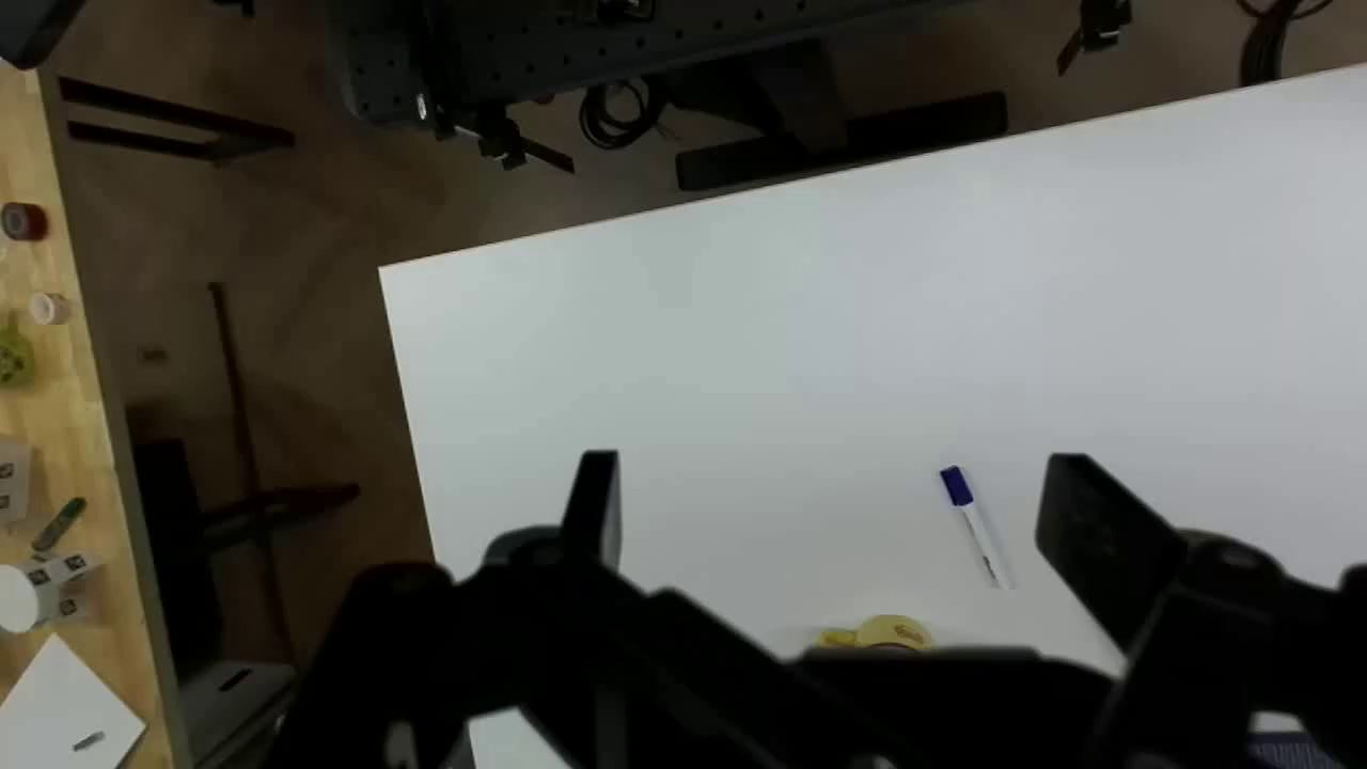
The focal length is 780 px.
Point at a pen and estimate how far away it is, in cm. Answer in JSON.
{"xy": [961, 495], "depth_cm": 77.5}
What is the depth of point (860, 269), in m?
0.79
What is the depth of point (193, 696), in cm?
197.6
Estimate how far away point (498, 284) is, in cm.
89.2
